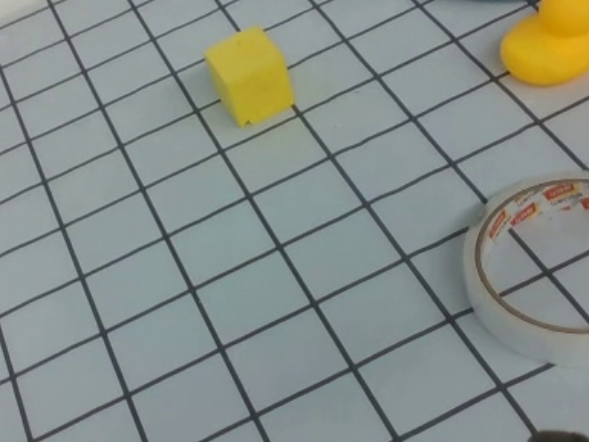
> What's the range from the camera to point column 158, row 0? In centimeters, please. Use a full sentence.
Point column 158, row 0 appears at a camera distance of 60.8 centimeters.
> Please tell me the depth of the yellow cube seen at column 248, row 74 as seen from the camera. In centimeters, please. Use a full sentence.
From where the picture was taken, the yellow cube seen at column 248, row 74 is about 49.1 centimeters away.
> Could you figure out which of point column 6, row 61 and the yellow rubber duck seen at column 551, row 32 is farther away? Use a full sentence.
Comparing how far point column 6, row 61 and the yellow rubber duck seen at column 551, row 32 are from the camera, the farther is point column 6, row 61.
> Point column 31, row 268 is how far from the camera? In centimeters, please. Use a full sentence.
Point column 31, row 268 has a depth from the camera of 47.8 centimeters.
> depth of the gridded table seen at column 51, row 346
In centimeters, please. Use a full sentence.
Along the camera's viewing axis, the gridded table seen at column 51, row 346 is 44.2 centimeters out.
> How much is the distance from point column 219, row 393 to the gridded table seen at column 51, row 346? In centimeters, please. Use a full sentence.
The distance of point column 219, row 393 from the gridded table seen at column 51, row 346 is about 9.3 centimeters.
